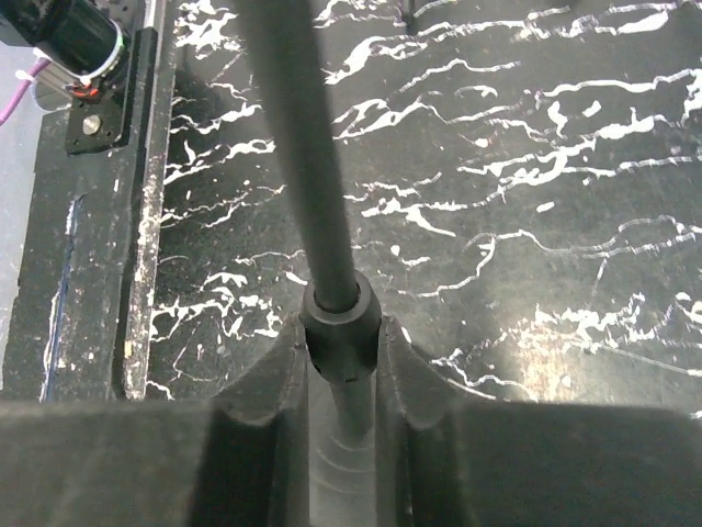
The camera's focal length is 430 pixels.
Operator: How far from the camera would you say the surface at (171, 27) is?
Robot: Roughly 16.0 inches.
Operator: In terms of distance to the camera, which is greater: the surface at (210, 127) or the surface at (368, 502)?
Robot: The surface at (210, 127).
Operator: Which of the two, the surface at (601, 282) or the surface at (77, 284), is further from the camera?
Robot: The surface at (77, 284).
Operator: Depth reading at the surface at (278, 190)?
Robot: Roughly 12.8 inches.
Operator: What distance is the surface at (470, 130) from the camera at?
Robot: Roughly 11.3 inches.
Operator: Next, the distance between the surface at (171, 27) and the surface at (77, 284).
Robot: Roughly 10.0 inches.
